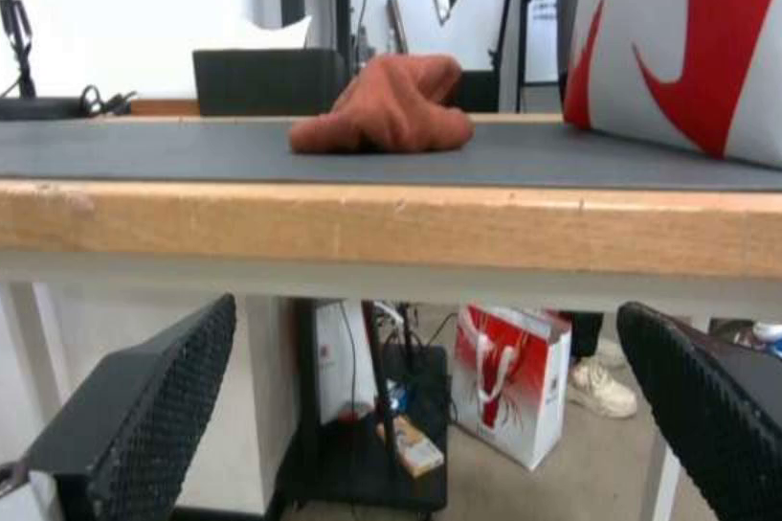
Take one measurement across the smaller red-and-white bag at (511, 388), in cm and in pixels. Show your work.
Real span ≈ 33.0 cm
Edge pixels: (451, 384), (567, 392)
Span in the image = √((567 - 451)² + (392 - 384)²) = 116 px
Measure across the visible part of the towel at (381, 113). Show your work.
Real span ≈ 5.9 cm
Edge pixels: (381, 55), (381, 151)
Span in the image = 151 - 55 = 96 px
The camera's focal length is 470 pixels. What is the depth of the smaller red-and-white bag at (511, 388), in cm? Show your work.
Depth = focal length × real span / span in the image = 470 × 33.0 / 116 = 133.7 cm
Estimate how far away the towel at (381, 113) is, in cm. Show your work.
Depth = focal length × real span / span in the image = 470 × 5.9 / 96 = 28.9 cm
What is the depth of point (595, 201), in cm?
18.7
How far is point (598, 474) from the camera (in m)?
1.25
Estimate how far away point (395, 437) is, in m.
1.17
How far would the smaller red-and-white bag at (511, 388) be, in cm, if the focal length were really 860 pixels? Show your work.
Depth = focal length × real span / span in the image = 860 × 33.0 / 116 = 244.7 cm
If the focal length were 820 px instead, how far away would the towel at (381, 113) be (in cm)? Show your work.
Depth = focal length × real span / span in the image = 820 × 5.9 / 96 = 50.4 cm
